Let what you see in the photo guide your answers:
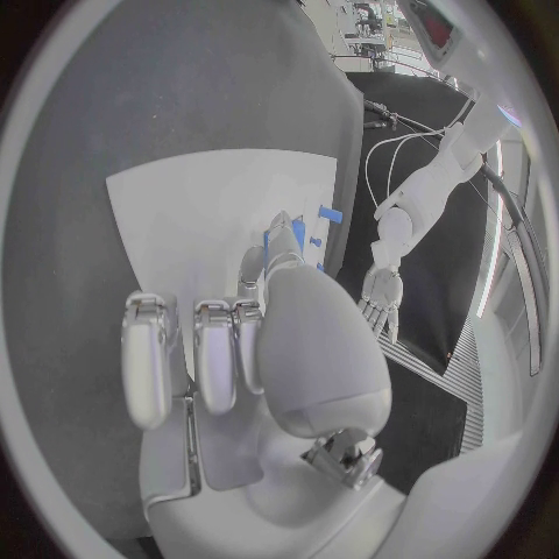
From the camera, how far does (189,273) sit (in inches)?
4.58

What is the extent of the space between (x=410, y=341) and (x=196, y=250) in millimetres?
1270

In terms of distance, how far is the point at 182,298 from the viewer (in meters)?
0.116

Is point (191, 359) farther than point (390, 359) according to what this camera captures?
No

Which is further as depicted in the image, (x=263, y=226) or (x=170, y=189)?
(x=263, y=226)

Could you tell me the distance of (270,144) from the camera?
148mm

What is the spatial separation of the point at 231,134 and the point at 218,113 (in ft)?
0.061

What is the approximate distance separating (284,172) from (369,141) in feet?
2.457

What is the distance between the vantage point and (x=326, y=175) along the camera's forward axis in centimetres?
28.7

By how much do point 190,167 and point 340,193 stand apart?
44.0cm

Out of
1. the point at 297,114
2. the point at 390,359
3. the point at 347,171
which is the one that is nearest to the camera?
the point at 297,114

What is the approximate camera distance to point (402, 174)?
1.822ft

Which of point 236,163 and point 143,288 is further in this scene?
point 236,163

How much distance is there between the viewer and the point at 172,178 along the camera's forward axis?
3.33 inches

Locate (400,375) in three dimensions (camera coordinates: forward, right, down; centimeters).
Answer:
(74.0, 80.0, 49.4)

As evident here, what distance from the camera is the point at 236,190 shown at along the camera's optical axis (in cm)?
13.2

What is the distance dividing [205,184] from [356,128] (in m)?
0.602

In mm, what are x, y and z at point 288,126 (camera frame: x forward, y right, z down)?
(160, 17, -152)

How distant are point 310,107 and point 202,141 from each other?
194 millimetres

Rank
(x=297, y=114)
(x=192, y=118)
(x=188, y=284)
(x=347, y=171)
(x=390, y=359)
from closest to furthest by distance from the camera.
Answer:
(x=192, y=118) → (x=188, y=284) → (x=297, y=114) → (x=347, y=171) → (x=390, y=359)

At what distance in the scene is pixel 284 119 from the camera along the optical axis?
152mm

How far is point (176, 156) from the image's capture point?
0.267ft

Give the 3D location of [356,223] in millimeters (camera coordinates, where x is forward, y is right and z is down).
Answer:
(759, 443, -241)
